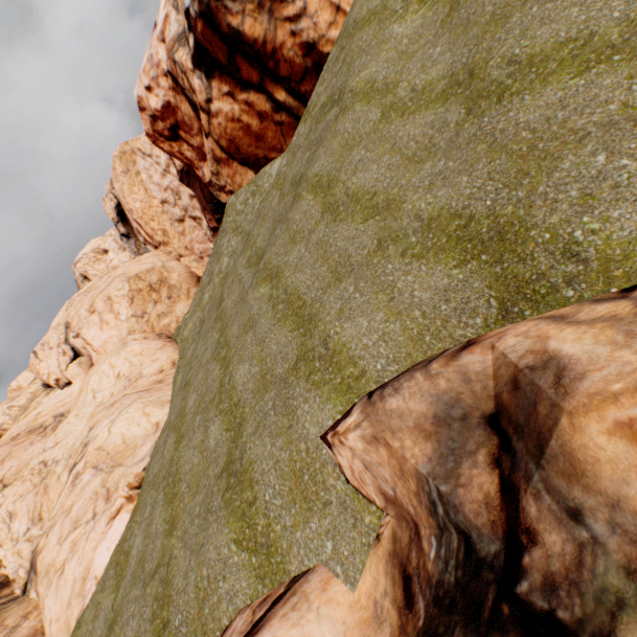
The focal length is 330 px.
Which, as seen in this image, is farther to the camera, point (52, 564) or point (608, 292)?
point (52, 564)

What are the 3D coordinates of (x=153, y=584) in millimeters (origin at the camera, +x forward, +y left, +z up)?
(7776, 3878, -6240)

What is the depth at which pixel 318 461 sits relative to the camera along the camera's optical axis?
552cm

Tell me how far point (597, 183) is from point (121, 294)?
35.6 m

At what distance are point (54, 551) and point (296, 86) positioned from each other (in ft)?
84.3

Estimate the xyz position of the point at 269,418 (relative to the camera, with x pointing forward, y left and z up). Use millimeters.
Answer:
(7079, 1045, -2139)

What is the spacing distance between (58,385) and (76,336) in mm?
6660

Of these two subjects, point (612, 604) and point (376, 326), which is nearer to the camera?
point (612, 604)

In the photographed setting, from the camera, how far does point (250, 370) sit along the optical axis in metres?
8.97

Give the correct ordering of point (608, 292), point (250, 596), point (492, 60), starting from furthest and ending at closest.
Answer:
point (492, 60)
point (250, 596)
point (608, 292)

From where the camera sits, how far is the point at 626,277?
339 centimetres

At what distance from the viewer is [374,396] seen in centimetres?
462

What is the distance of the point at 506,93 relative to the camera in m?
5.94

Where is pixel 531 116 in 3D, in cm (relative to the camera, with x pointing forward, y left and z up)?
(524, -332, 313)

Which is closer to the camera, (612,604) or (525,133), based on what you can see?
(612,604)

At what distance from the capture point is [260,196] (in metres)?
24.2

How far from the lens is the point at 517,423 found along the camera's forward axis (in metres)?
2.97

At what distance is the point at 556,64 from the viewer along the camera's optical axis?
211 inches

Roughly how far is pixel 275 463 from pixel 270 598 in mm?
1912

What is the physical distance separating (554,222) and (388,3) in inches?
472

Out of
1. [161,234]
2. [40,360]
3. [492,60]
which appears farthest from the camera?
[161,234]

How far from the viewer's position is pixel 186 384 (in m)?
14.7

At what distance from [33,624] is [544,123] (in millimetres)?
21719
